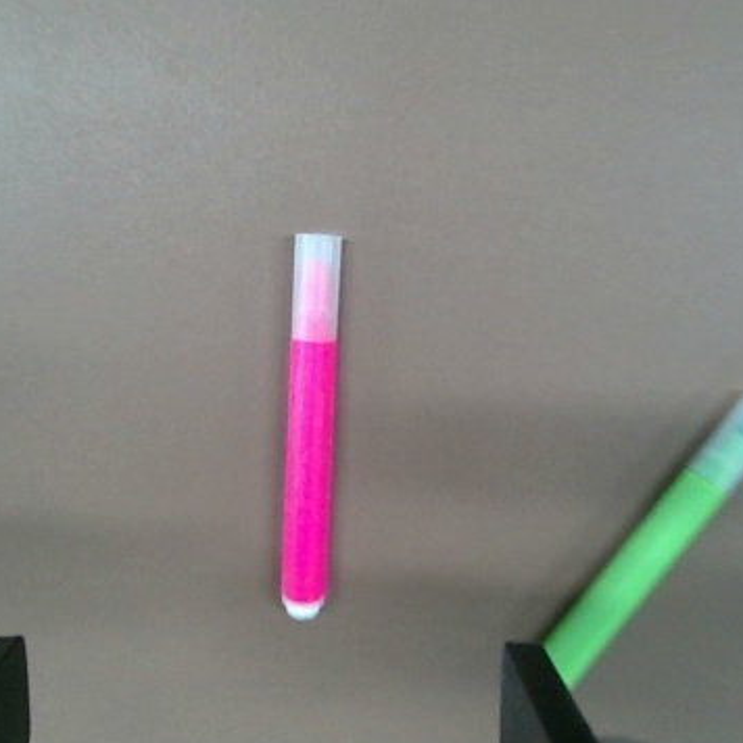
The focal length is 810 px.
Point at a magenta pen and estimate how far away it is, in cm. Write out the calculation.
Location: (312, 430)
Endpoints: (303, 619), (318, 235)
Apparent span = sqrt((318 - 303)^2 + (619 - 235)^2) = 384 px
Actual span: about 13.3 cm
Depth = focal length * actual span / apparent span = 810 * 13.3 / 384 = 28.1 cm
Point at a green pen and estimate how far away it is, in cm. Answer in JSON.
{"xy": [666, 541], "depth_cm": 27.6}
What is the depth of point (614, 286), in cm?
27.4
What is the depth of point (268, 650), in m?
0.297
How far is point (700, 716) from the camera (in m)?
0.296
